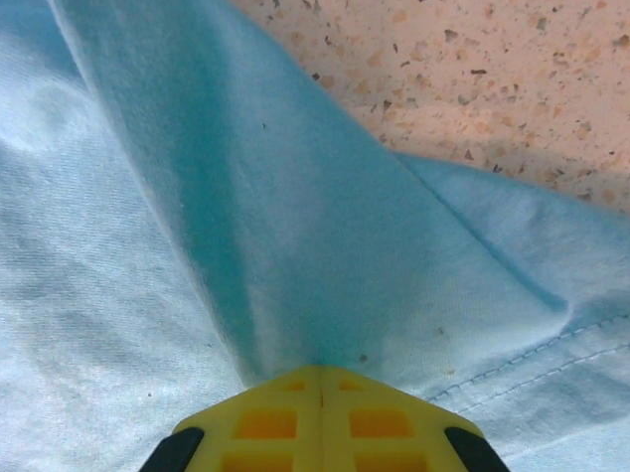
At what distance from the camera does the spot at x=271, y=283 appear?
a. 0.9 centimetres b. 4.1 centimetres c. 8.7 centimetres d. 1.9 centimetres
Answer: c. 8.7 centimetres
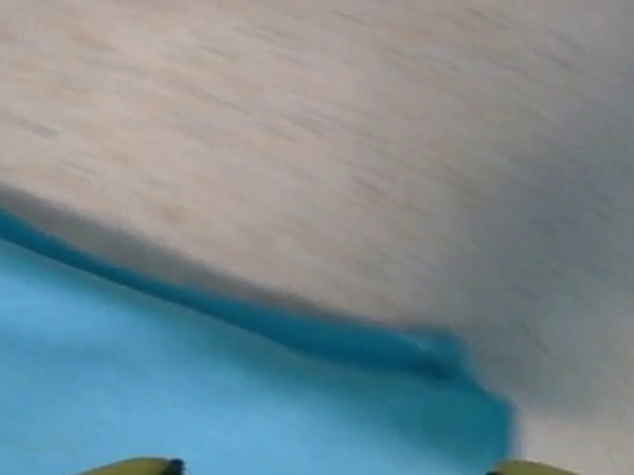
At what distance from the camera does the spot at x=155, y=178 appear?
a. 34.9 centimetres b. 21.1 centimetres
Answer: b. 21.1 centimetres
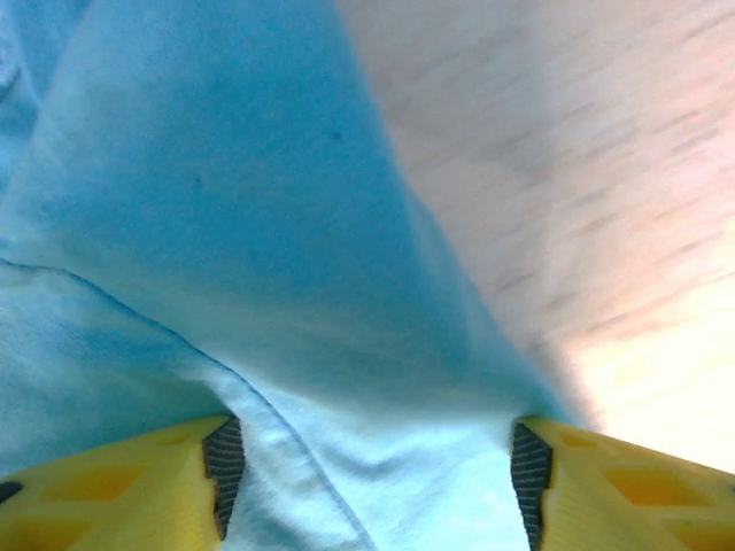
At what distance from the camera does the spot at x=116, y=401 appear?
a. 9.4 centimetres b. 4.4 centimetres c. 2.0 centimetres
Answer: a. 9.4 centimetres
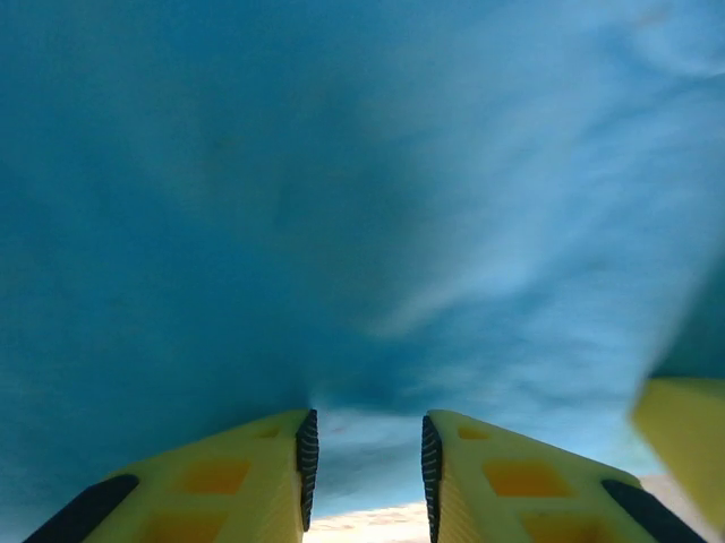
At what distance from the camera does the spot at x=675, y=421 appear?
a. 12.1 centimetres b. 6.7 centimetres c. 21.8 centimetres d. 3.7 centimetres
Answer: a. 12.1 centimetres
